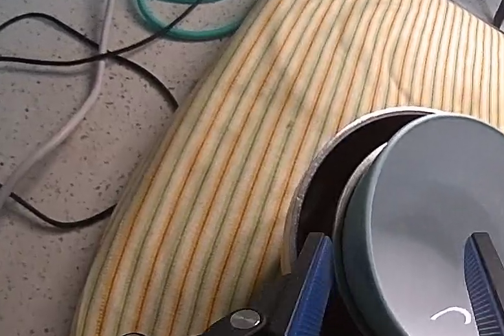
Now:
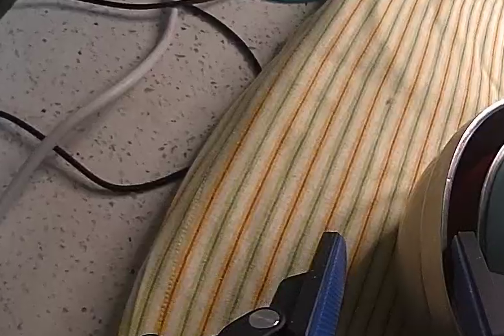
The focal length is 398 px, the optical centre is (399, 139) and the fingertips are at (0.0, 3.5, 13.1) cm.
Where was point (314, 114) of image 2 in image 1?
[218, 145]
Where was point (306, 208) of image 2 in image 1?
[213, 231]
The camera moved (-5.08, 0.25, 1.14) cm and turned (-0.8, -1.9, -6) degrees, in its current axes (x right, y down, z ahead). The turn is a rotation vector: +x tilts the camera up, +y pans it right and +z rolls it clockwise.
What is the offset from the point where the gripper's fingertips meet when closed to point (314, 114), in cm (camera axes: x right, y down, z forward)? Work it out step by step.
Match in image 1: (218, 145)
Lens distortion: too large to triangulate
Depth by eye ≈ 19.8 cm
Right of the camera = (x - centre x) × depth / focal length = (314 - 399) × 19.8 / 398 = -4.2 cm
Down from the camera = (y - centre y) × depth / focal length = (114 - 139) × 19.8 / 398 = -1.2 cm
Offset = (right, down, depth) - fingertips = (-4.2, -1.2, 19.8) - (0.0, 3.5, 13.1) = (-4.2, -4.7, 6.7) cm
Between the fingers? no
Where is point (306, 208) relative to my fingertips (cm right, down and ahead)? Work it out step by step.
Match in image 1: (213, 231)
Lens distortion: too large to triangulate
Depth by eye ≈ 17.6 cm
Right of the camera = (x - centre x) × depth / focal length = (306 - 399) × 17.6 / 398 = -4.1 cm
Down from the camera = (y - centre y) × depth / focal length = (208 - 139) × 17.6 / 398 = 3.1 cm
Offset = (right, down, depth) - fingertips = (-4.1, 3.1, 17.6) - (0.0, 3.5, 13.1) = (-4.1, -0.4, 4.5) cm
Between the fingers? no
